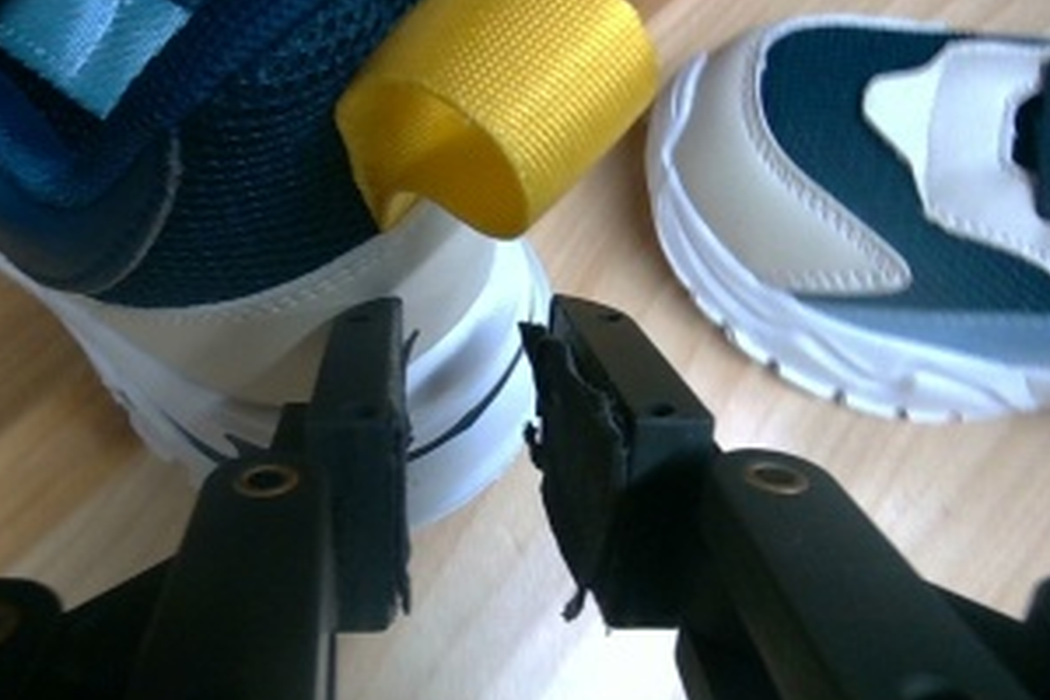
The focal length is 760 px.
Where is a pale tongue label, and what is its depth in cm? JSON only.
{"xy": [92, 36], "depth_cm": 9.5}
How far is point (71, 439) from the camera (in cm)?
15.9
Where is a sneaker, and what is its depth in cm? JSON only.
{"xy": [911, 169], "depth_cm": 15.3}
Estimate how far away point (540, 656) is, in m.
0.165
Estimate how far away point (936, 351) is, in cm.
17.0
